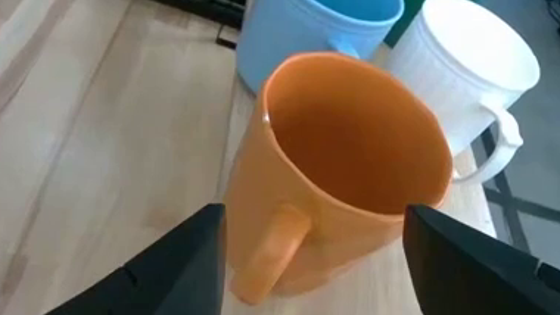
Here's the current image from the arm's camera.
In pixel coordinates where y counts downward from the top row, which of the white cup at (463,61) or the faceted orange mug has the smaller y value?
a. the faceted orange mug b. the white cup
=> b.
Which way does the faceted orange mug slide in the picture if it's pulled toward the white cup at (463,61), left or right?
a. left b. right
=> b.
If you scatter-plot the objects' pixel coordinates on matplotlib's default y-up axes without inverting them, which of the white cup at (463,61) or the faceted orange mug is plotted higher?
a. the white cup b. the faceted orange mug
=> b.
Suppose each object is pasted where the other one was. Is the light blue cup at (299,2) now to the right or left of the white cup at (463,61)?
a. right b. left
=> a.
